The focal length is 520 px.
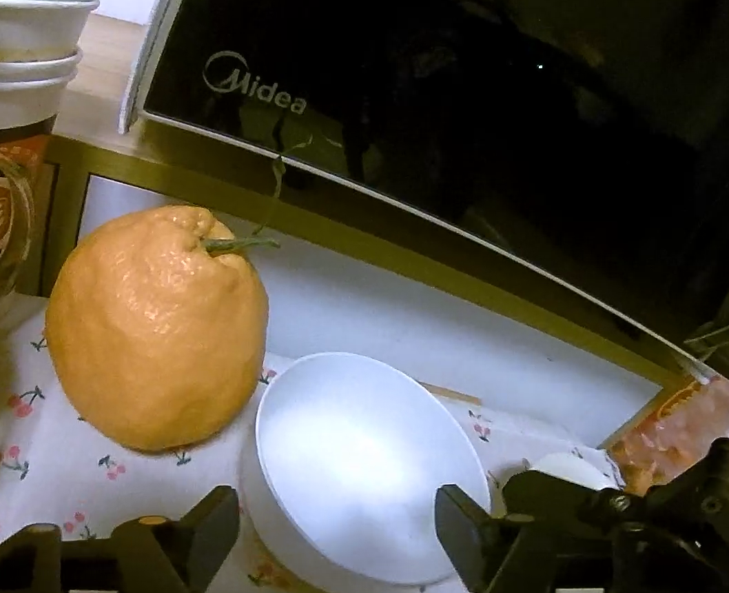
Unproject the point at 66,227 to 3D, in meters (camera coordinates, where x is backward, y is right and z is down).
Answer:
(-0.226, -0.147, -0.039)

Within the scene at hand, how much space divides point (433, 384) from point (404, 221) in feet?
0.370

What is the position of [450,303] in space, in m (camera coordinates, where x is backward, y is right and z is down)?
(-0.298, 0.050, 0.003)

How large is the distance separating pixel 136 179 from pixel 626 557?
0.238 metres

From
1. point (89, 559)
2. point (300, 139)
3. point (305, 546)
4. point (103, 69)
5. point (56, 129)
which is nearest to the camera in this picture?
point (89, 559)

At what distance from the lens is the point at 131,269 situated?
0.516ft

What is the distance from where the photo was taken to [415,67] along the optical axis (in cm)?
16.8

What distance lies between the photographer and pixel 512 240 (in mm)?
221

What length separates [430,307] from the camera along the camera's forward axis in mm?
298

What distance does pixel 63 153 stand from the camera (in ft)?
0.678

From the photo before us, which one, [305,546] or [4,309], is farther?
[4,309]

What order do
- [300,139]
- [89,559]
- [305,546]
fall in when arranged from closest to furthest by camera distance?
[89,559]
[305,546]
[300,139]

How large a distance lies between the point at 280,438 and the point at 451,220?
0.115 meters

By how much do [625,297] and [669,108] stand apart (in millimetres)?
106

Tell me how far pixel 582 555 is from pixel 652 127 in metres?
0.181

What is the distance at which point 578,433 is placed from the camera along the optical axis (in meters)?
0.409

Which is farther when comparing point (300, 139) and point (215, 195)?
point (215, 195)

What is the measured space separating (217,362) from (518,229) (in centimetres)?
13.6

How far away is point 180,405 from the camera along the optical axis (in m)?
0.167

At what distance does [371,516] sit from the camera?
0.690 feet

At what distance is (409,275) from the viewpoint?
283 millimetres

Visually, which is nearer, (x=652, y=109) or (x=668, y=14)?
(x=668, y=14)

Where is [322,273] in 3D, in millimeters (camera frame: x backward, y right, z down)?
(-272, -22, -12)
